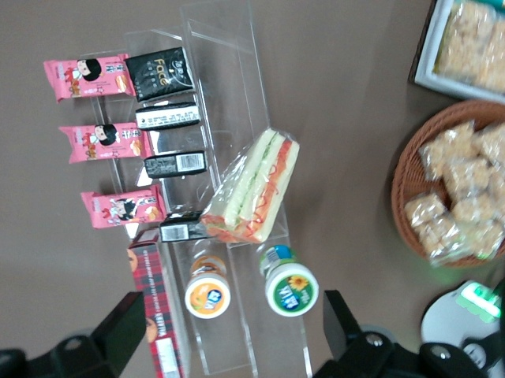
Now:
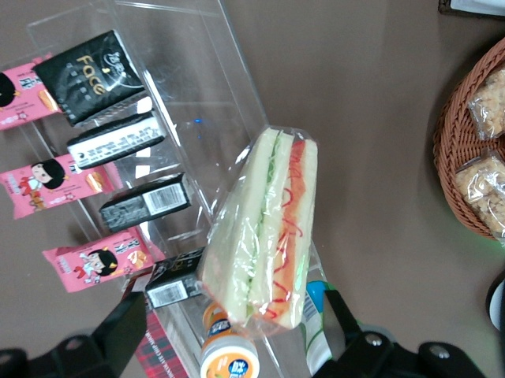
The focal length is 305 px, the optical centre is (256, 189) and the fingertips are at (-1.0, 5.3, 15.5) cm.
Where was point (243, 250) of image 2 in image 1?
[240, 188]
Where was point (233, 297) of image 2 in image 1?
[230, 211]
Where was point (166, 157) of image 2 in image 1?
[193, 139]
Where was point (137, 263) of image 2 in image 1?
[151, 216]
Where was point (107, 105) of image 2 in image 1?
[165, 93]
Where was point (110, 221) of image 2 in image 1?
[149, 169]
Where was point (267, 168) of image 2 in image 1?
[264, 151]
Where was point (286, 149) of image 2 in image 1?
[278, 142]
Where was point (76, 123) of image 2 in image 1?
[141, 100]
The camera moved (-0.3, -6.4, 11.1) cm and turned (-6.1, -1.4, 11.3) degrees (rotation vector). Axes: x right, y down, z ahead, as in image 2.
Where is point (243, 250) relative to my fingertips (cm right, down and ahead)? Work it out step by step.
In image 1: (240, 188)
Lens distortion: small
With the camera's turn undone = (240, 188) rotated by (6.1, 1.4, -11.3) degrees = (244, 158)
Parallax in y = 158 - 250 = -92 px
Pixels from centre = 158 - 189 = -31 px
Depth = (focal length * move down - pixels from centre * move ahead) / parallax = (305 * (-6.4) - (-31) * 11.1) / (-92) = (-1952 - (-344.1)) / (-92) = -1607.9 / (-92) = 17.5 cm
Right of the camera = (x - centre x) * depth / focal length = (243 - 256) * 17.5 / 305 = -0.7 cm
Down from the camera = (y - centre y) * depth / focal length = (250 - 189) * 17.5 / 305 = 3.5 cm
From the fingertips = (right, down, depth) - fingertips = (-0.7, 3.5, 17.5) - (-1.0, 5.3, 15.5) = (0.3, -1.8, 2.0) cm
Between the fingers? no
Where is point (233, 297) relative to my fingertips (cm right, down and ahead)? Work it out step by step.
In image 1: (230, 211)
Lens distortion: small
With the camera's turn undone = (230, 211) rotated by (6.1, 1.4, -11.3) degrees = (239, 183)
Parallax in y = 183 - 297 = -114 px
Pixels from centre = 183 - 189 = -6 px
Depth = (focal length * move down - pixels from centre * move ahead) / parallax = (305 * (-6.4) - (-6) * 11.1) / (-114) = (-1952 - (-66.6)) / (-114) = -1885.4 / (-114) = 16.5 cm
Right of the camera = (x - centre x) * depth / focal length = (233 - 256) * 16.5 / 305 = -1.2 cm
Down from the camera = (y - centre y) * depth / focal length = (297 - 189) * 16.5 / 305 = 5.8 cm
From the fingertips = (right, down, depth) - fingertips = (-1.2, 5.8, 16.5) - (-1.0, 5.3, 15.5) = (-0.2, 0.5, 1.0) cm
Between the fingers? maybe
